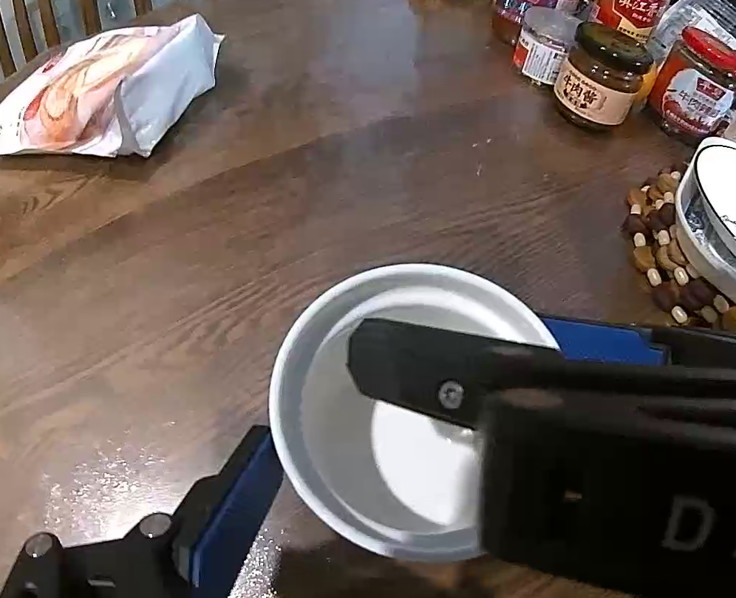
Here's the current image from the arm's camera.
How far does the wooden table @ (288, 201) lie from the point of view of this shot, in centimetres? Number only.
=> 23.1
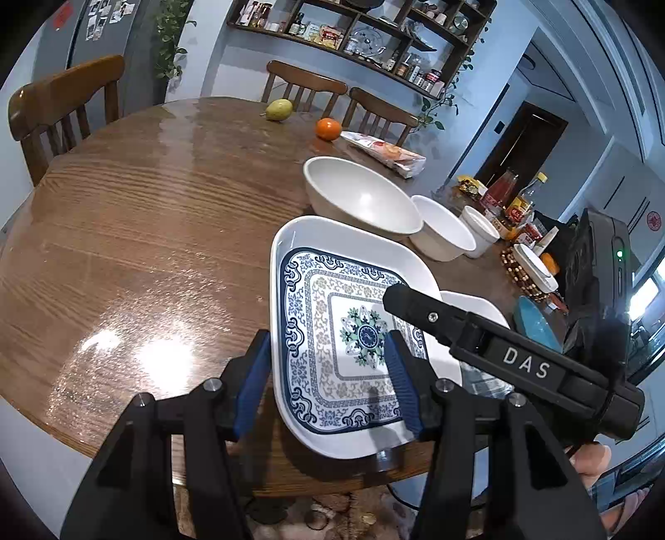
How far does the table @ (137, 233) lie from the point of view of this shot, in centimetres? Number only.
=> 16.9
